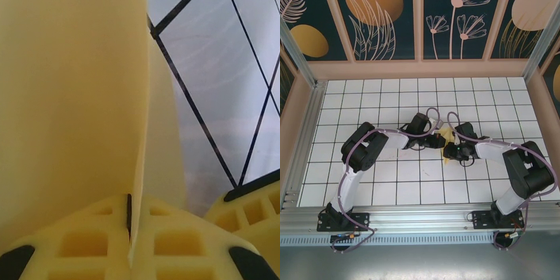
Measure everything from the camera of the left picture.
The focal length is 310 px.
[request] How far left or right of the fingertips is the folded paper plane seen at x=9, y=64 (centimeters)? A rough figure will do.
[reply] 3 centimeters left
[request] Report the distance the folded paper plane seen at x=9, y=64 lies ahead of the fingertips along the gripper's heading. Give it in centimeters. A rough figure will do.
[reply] 1 centimeter
